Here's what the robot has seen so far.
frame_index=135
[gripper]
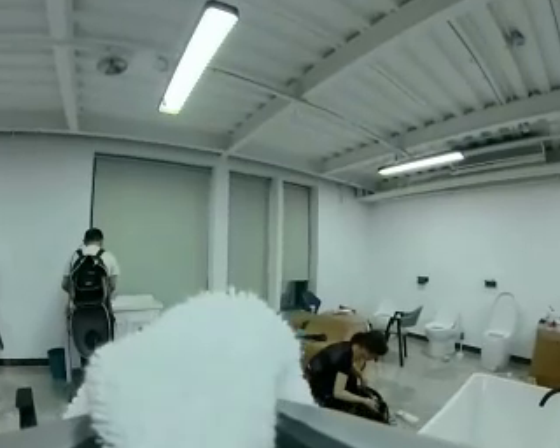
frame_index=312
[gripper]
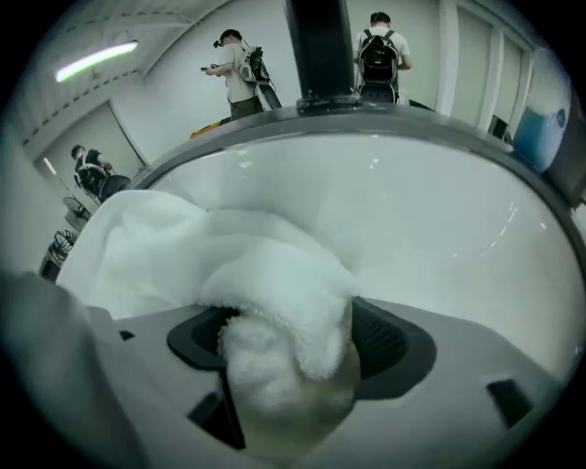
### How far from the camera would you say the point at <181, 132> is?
roughly 2.62 m

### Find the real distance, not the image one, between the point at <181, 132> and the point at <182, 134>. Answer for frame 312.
roughly 0.06 m

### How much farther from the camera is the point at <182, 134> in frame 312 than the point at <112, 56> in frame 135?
1.27 m

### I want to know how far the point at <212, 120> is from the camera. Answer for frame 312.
roughly 2.33 m

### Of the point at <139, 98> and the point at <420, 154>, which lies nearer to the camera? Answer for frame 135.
the point at <139, 98>

